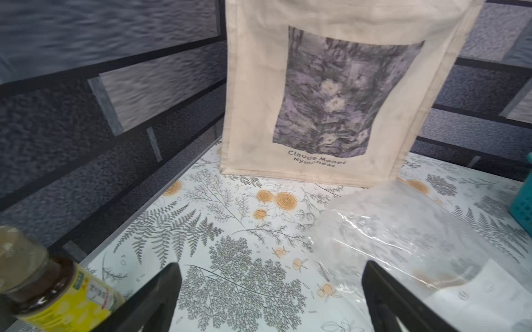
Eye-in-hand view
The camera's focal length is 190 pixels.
jaw alignment to the cream tote bag at pixel [331, 86] ... 0.08 m right / 0.06 m up.
tool-frame up/down offset to the small yellow-labelled bottle at pixel [51, 290] ... 0.05 m down.
the small yellow-labelled bottle at pixel [51, 290] left or right of hand ... Left.
remaining stroke from the gripper tips to the small yellow-labelled bottle at pixel [51, 290] ... 0.02 m.
forward distance from the gripper tips along the tool axis to the cream tote bag at pixel [331, 86] ... 0.18 m.
